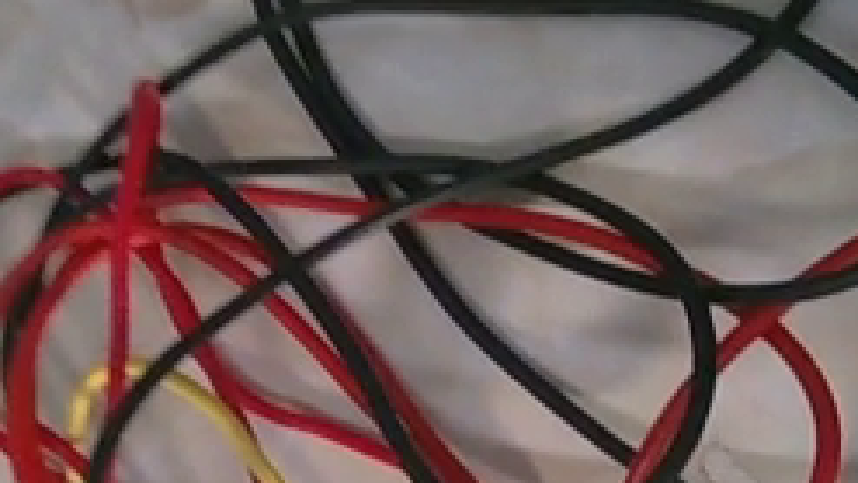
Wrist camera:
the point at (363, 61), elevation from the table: 0 inches.
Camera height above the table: 8 inches.
